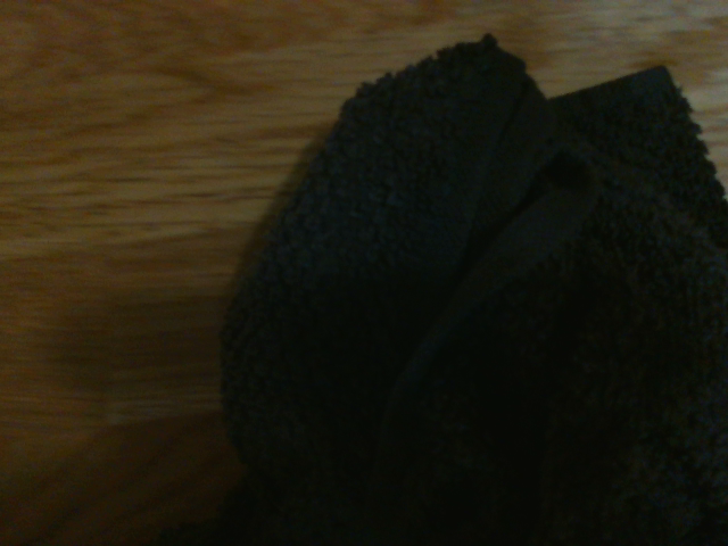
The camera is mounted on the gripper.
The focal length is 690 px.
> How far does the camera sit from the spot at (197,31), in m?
Approx. 0.210 m.
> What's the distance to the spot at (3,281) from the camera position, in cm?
Approx. 20.7 cm.
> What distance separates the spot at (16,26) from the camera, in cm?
Approx. 21.4 cm.
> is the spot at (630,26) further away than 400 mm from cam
No.
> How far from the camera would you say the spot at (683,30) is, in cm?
Approx. 19.8 cm.
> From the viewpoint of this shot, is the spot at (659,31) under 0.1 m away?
No.
